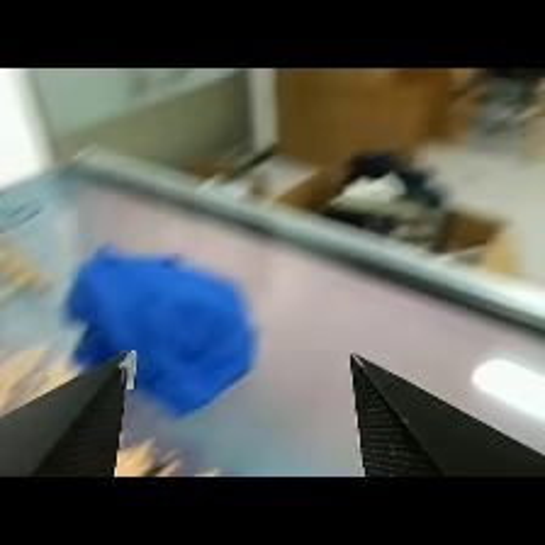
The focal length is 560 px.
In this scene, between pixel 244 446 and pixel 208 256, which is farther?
pixel 208 256

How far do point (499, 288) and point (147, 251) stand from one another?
26.08 inches

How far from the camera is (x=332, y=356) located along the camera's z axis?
86.5cm

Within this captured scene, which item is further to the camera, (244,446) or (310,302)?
(310,302)

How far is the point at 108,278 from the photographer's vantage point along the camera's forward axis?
86.0 cm

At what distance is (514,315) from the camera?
955 millimetres

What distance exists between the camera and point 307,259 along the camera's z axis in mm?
1114

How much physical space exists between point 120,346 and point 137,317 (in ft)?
0.17

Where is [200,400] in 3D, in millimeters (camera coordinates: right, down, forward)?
(-48, 132, 749)

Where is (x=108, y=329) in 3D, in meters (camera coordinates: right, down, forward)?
(-0.188, 0.041, 0.822)

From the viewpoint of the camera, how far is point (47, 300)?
0.98m

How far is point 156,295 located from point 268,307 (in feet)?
0.69

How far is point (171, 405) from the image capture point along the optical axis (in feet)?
2.47

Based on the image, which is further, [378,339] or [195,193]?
[195,193]

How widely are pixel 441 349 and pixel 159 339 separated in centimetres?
44.5

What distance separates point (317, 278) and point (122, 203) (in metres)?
0.54

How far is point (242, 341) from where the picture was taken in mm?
858

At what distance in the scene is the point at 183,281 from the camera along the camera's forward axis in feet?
3.00

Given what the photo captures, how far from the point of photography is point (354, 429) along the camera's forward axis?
0.74m

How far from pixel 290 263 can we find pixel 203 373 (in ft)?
1.23

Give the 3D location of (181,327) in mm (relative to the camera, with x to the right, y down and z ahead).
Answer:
(-83, 38, 838)
